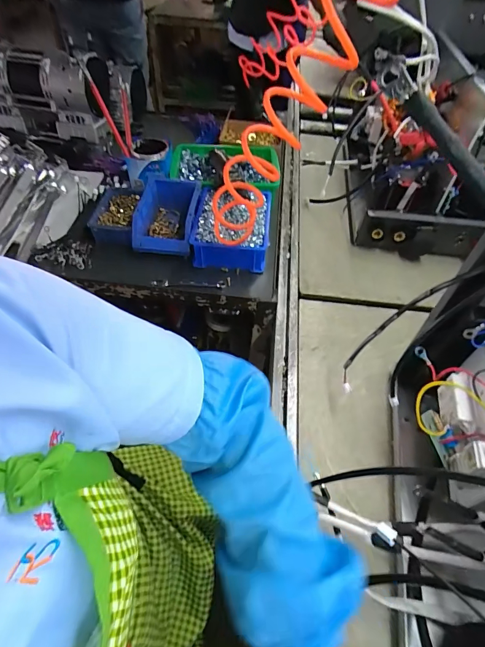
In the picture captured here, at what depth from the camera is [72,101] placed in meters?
0.864

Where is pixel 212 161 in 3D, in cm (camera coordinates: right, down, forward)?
(-7.4, -39.3, 85.4)

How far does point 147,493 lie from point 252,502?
31.1 cm

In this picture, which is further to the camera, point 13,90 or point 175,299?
point 13,90

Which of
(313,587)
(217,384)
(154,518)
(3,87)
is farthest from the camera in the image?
(3,87)

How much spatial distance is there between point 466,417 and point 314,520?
228 mm

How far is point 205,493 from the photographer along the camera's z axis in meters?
0.305

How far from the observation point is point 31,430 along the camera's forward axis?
185mm

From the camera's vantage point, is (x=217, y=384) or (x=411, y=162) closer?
(x=217, y=384)

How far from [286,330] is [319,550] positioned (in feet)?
1.348

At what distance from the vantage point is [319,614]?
0.239 m

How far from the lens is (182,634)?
50.7 cm

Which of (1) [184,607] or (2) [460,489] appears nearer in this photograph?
(2) [460,489]

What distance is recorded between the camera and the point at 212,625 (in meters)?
0.528

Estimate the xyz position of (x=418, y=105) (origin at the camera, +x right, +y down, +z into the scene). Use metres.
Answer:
(0.076, -0.093, 0.152)

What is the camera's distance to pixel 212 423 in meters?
0.295

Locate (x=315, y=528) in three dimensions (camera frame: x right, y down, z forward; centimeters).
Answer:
(5.9, 16.6, 28.5)

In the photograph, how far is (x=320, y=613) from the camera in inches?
9.42

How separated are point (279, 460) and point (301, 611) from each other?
10.2cm

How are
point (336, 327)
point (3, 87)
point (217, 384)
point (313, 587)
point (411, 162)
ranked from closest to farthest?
point (313, 587)
point (217, 384)
point (336, 327)
point (411, 162)
point (3, 87)

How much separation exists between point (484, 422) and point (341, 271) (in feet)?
1.389

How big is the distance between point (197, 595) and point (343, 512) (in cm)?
29.3

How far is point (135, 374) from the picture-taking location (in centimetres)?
25.9
